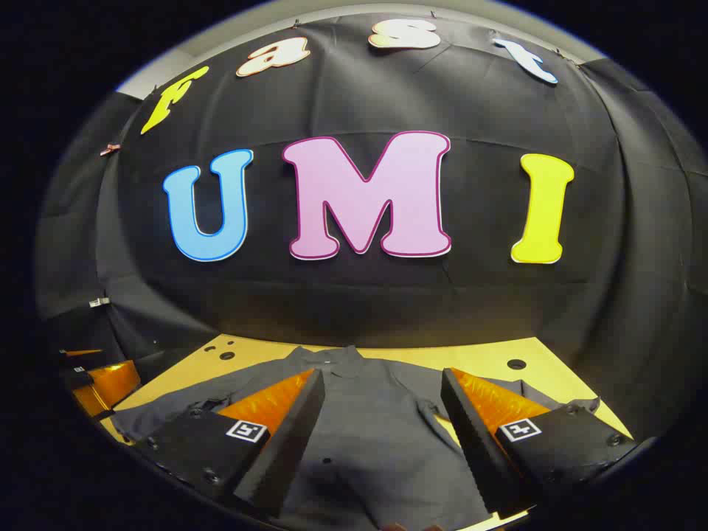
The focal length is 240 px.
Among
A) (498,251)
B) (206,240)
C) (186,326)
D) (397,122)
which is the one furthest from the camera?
(186,326)

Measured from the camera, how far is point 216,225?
1.797ft

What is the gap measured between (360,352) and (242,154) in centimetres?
68.6

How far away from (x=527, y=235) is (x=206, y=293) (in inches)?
36.46

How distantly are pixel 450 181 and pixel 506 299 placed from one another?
367 mm

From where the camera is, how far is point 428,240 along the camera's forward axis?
49.0 centimetres

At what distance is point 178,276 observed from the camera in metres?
0.652

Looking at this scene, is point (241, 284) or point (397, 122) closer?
point (397, 122)

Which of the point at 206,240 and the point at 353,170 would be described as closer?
the point at 353,170

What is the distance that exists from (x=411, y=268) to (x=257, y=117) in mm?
576

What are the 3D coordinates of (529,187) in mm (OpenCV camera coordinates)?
(402, -213, 413)

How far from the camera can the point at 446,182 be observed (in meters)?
0.447

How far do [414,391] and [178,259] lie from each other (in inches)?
31.62

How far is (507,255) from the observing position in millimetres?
475

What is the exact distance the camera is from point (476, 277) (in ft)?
1.672

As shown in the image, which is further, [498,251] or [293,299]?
[293,299]

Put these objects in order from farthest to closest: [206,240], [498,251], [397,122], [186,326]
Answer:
1. [186,326]
2. [206,240]
3. [498,251]
4. [397,122]

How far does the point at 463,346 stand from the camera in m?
0.606

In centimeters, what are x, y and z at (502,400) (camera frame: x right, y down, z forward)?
(7.1, 7.6, 8.2)

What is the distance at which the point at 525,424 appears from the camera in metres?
0.053

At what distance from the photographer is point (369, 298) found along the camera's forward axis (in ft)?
1.887

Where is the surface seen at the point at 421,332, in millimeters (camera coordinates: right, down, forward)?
(182, 210, 605)

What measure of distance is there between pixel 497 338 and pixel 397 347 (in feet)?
0.991
